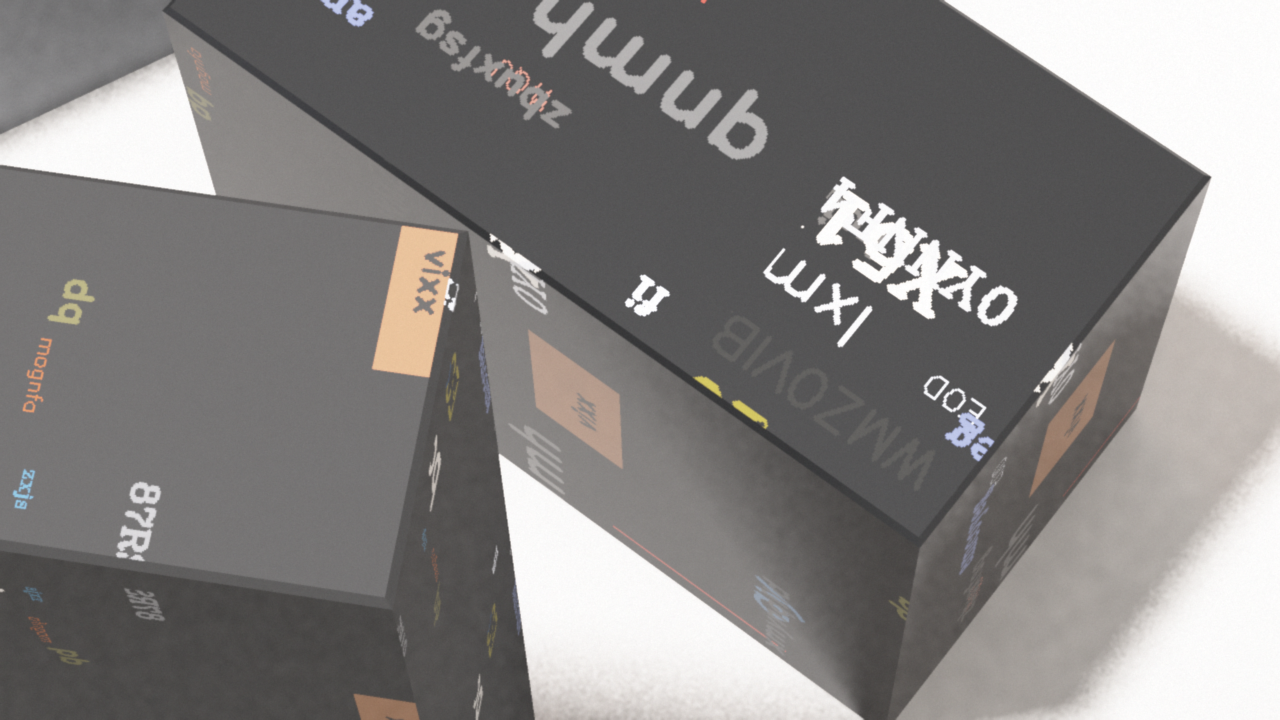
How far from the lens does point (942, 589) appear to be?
44.4 centimetres

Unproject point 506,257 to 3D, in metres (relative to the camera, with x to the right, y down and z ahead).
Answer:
(-0.017, -0.013, 0.425)

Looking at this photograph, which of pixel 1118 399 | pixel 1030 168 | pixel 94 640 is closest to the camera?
pixel 94 640

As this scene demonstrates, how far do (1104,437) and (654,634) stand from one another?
0.232 ft

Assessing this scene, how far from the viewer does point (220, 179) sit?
1.578ft

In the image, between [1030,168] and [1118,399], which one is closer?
[1030,168]

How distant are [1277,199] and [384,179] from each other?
152 millimetres

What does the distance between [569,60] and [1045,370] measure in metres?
0.073

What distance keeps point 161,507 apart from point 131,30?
0.215 metres

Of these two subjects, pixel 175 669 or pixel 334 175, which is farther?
pixel 334 175

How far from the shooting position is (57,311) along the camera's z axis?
1.042 feet

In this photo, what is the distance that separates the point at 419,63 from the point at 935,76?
6.6 cm

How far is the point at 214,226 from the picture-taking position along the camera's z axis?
1.053 feet

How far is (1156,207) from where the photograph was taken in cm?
42.5

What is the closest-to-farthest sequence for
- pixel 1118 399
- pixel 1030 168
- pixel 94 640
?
pixel 94 640
pixel 1030 168
pixel 1118 399

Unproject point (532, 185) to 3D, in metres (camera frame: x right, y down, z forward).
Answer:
(-0.014, -0.022, 0.427)

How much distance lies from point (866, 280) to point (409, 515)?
0.408 feet

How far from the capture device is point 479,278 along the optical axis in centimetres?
43.9

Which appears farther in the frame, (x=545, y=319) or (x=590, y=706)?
(x=590, y=706)

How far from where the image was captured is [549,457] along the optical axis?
482 millimetres

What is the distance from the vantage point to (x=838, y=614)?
450 mm

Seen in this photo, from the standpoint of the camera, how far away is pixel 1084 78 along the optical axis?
0.521 metres

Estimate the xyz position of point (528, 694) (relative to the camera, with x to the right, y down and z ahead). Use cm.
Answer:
(-1.5, 4.4, 45.2)
